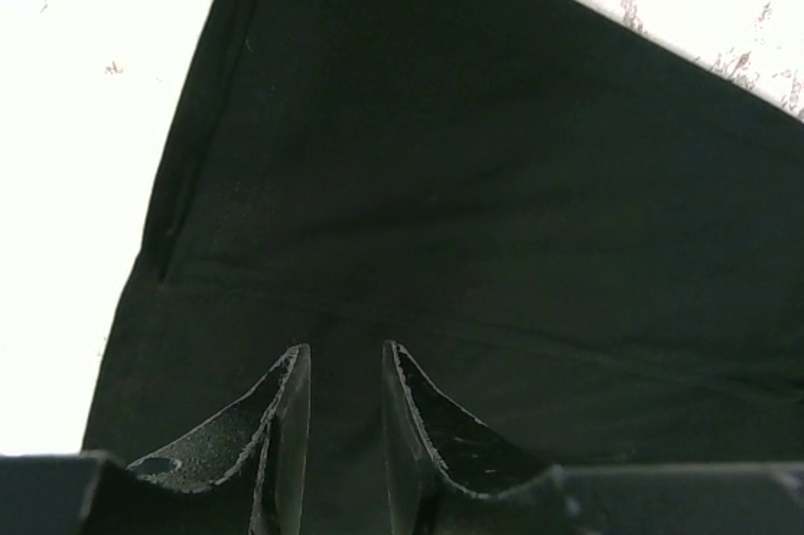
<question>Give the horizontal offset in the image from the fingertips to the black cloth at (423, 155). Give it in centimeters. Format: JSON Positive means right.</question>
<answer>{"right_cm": 3.2}</answer>
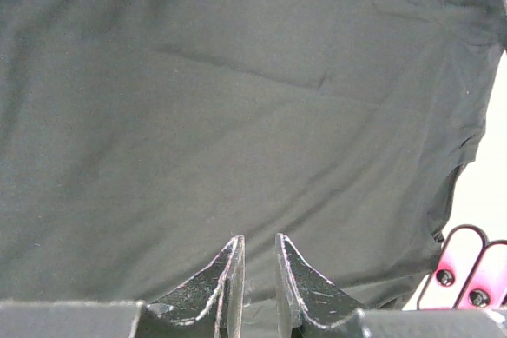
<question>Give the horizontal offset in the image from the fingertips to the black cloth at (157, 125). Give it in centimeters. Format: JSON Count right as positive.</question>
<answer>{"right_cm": -8.0}</answer>
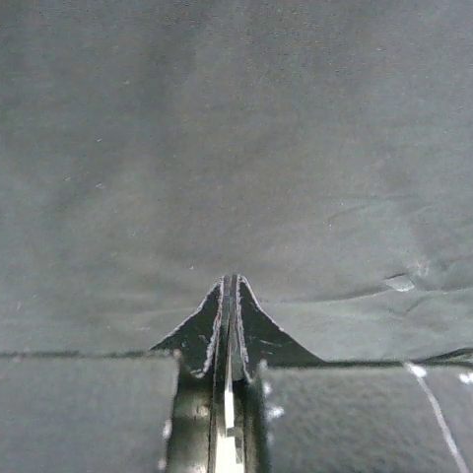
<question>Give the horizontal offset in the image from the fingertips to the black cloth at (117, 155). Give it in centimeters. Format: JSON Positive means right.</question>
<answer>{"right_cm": -4.9}</answer>
